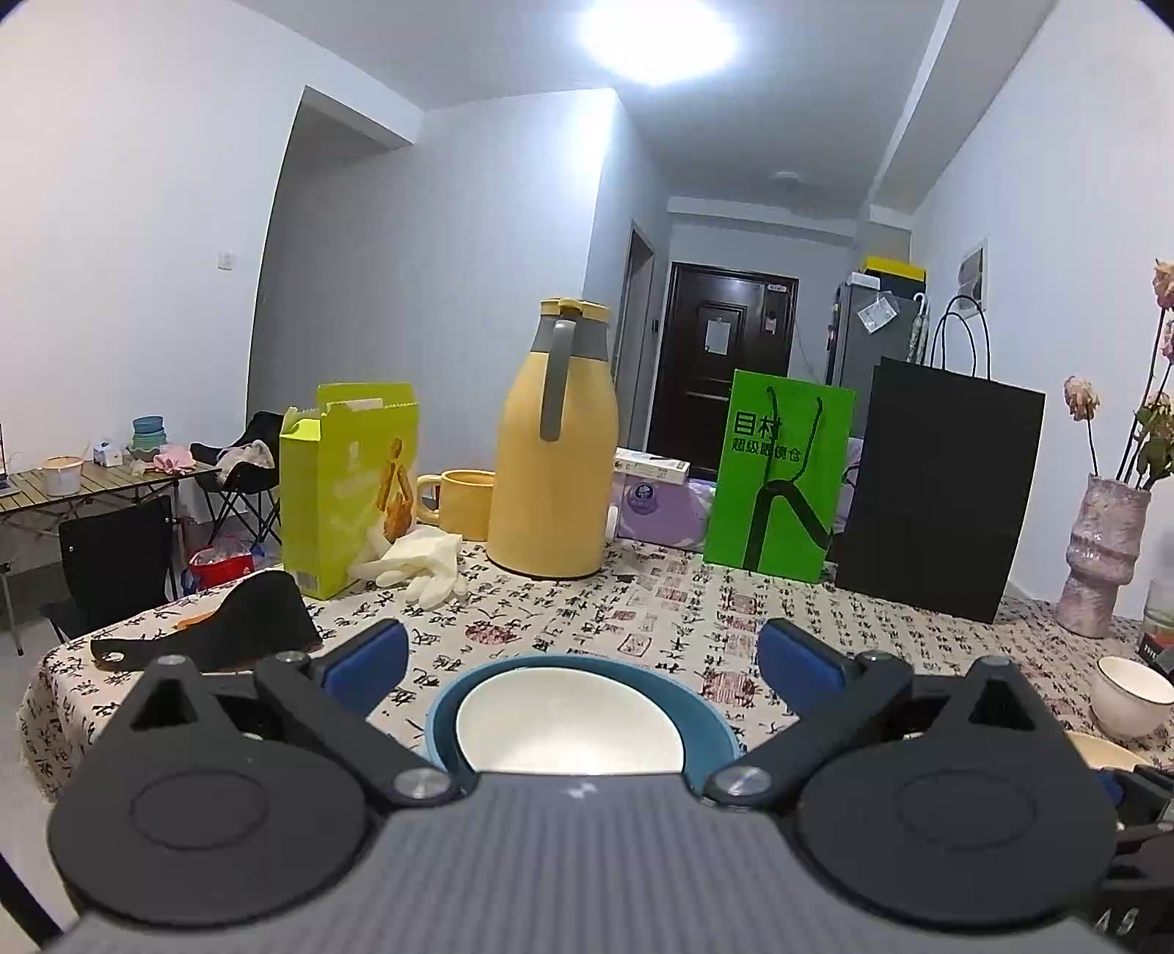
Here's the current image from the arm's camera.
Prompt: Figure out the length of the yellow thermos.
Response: 33 centimetres

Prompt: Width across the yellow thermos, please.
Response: 14 centimetres

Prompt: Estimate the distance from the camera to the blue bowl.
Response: 28 centimetres

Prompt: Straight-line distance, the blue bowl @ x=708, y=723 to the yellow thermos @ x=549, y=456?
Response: 39 centimetres

